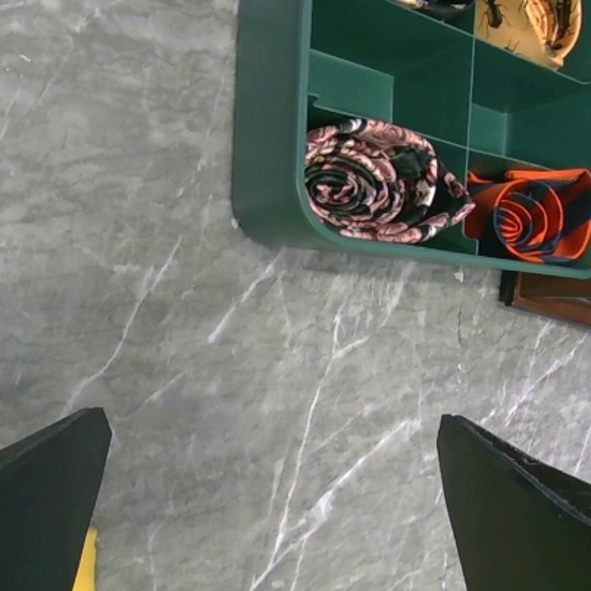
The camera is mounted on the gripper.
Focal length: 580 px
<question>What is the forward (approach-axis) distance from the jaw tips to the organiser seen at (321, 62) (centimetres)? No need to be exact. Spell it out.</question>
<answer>twenty-six centimetres</answer>
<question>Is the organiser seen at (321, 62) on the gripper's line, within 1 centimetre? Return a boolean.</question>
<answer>false</answer>
